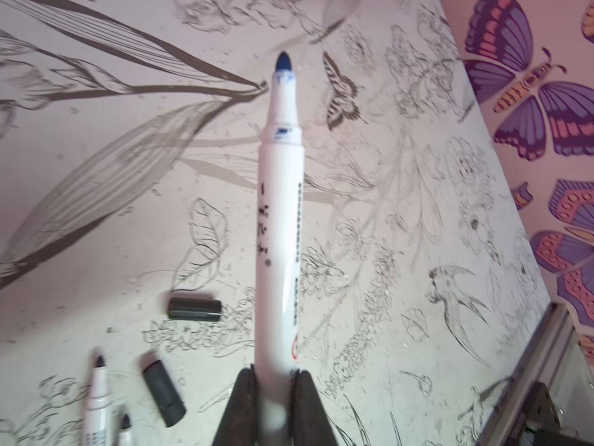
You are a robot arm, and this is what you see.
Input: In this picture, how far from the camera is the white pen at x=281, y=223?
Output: 7.7cm
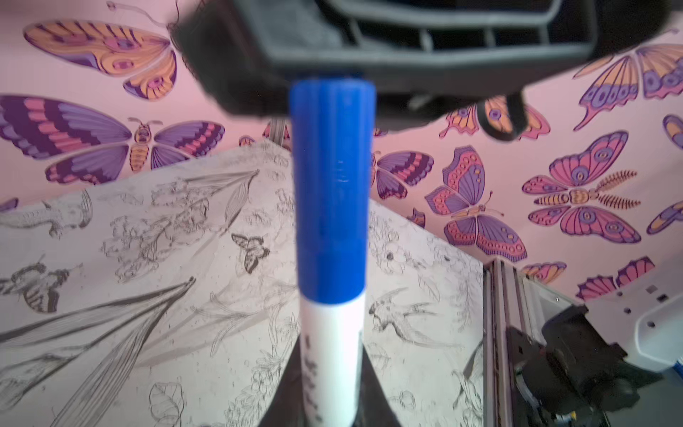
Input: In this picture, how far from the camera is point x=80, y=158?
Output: 41.6cm
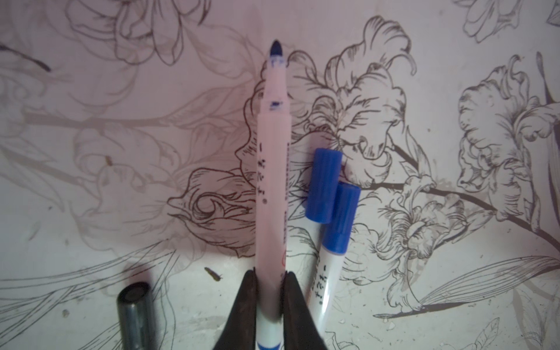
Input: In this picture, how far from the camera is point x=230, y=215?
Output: 10.0cm
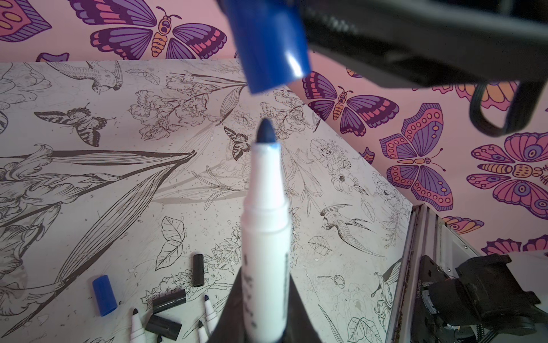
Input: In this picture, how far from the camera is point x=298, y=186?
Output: 42.3cm
